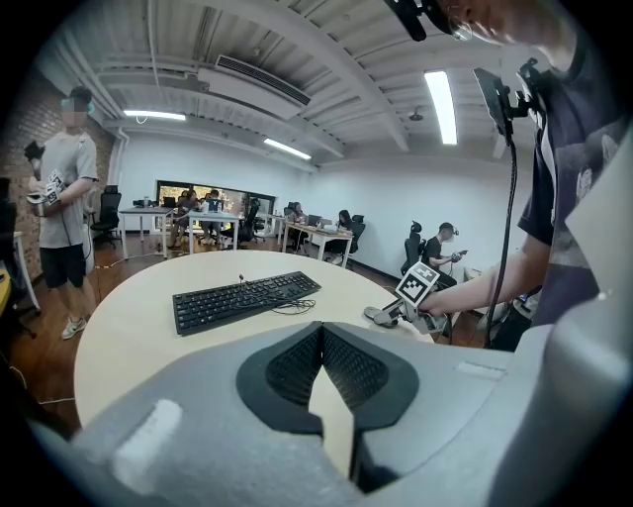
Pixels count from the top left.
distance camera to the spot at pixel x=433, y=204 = 2.30 meters
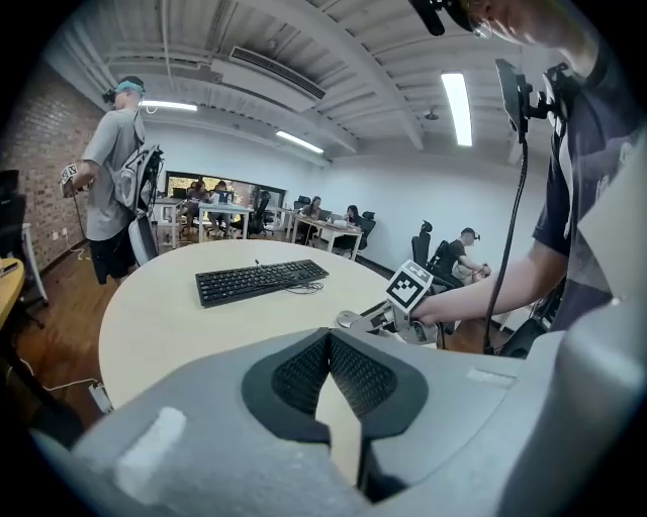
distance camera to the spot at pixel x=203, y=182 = 2.84 meters
